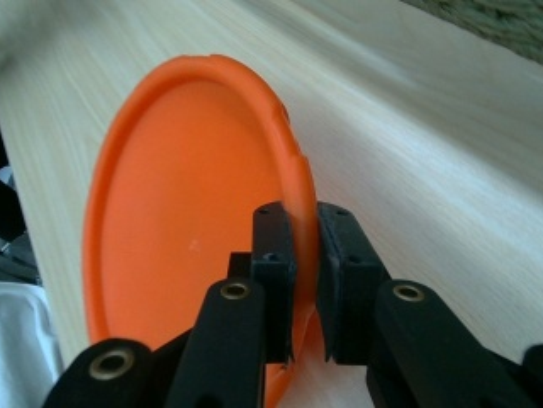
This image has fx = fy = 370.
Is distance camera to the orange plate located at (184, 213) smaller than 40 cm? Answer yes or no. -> Yes.
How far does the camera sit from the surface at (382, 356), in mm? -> 66 mm.
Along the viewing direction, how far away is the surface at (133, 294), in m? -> 0.175 m.
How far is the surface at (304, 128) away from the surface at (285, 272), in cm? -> 11.5 cm.
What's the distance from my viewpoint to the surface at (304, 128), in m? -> 0.176 m.
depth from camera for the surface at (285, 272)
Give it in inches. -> 2.9 in.
